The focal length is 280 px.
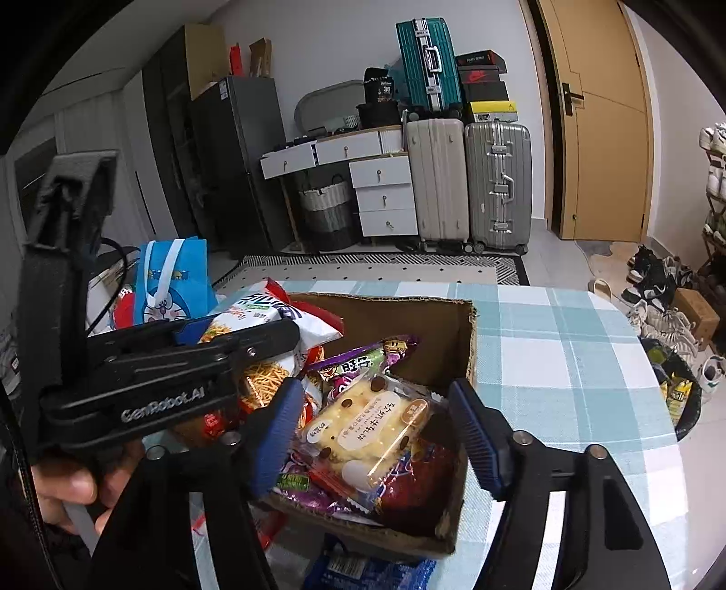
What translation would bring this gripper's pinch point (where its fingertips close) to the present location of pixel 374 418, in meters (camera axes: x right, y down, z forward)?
(-0.002, 0.030, 0.040)

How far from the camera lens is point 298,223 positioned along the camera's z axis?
6.903 ft

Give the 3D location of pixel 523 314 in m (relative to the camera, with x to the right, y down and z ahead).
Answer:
(0.206, 0.000, 0.351)

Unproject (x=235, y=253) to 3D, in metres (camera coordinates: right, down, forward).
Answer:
(-1.281, -0.552, 2.265)

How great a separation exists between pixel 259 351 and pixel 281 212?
2.225 metres

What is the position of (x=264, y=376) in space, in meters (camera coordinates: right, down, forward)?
(-0.061, 0.034, 0.143)

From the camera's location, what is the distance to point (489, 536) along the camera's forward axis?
147 millimetres

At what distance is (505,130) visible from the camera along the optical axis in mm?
1134

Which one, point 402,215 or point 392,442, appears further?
point 402,215

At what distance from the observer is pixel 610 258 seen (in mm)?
1360

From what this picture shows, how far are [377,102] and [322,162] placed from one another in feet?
1.723

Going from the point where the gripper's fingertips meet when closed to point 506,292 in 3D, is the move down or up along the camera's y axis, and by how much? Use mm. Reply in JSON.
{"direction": "up", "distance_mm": 70}

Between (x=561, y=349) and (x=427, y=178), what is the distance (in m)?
1.454

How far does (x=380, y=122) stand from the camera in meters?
1.394

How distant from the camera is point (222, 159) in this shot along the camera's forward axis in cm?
168.0

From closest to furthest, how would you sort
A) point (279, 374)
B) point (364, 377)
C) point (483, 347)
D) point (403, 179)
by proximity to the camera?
point (279, 374), point (364, 377), point (483, 347), point (403, 179)

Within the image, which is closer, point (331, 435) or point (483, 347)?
point (331, 435)

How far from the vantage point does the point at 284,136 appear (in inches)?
75.22

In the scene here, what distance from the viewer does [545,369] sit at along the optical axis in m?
0.268

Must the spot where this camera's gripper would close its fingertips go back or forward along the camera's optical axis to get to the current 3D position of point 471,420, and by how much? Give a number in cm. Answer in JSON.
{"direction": "back", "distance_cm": 4.2}

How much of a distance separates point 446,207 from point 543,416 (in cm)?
153.3

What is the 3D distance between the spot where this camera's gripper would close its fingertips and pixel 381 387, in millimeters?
61

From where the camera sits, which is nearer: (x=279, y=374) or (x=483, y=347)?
(x=279, y=374)

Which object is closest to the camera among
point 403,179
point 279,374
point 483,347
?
point 279,374

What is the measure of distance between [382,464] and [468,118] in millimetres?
1763

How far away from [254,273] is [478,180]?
1671 millimetres

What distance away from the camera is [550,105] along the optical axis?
1.251 m
